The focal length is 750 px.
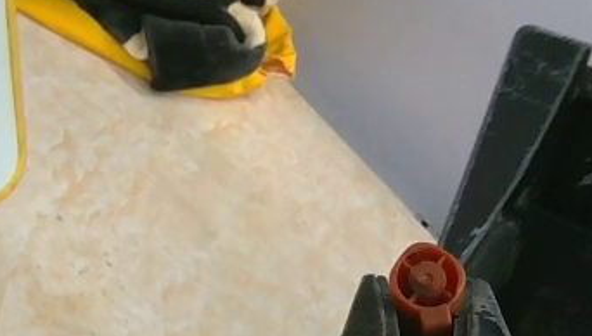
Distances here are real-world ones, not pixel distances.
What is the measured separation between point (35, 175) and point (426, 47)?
0.433m

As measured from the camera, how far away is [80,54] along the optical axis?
2.061 ft

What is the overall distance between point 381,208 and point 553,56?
1.857 ft

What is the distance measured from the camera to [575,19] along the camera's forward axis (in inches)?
28.36

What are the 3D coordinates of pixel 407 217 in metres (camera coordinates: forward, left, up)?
(0.785, -0.120, -0.052)

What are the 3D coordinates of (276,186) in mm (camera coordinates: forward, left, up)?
(678, 15, -17)

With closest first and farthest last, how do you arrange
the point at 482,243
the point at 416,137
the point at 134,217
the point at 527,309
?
the point at 482,243 → the point at 527,309 → the point at 134,217 → the point at 416,137

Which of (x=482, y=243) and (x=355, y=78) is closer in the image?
(x=482, y=243)

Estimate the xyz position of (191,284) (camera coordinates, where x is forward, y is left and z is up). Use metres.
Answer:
(0.549, 0.072, -0.083)

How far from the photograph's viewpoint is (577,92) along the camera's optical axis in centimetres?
20.5

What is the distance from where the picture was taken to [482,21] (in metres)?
0.764

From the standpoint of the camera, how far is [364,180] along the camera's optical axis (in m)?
0.773

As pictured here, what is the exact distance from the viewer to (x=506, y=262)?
20.6 centimetres

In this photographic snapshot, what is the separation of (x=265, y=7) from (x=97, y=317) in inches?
13.64

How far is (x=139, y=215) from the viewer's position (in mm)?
561

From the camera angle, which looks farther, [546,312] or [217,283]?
[217,283]

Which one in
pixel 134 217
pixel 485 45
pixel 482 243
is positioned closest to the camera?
pixel 482 243

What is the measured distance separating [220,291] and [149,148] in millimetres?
131

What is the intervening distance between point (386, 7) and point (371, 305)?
707 mm

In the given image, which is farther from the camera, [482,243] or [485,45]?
[485,45]

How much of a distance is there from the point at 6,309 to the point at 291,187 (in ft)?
0.959

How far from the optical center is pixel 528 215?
20.8 centimetres

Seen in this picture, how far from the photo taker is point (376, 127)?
86.0 centimetres
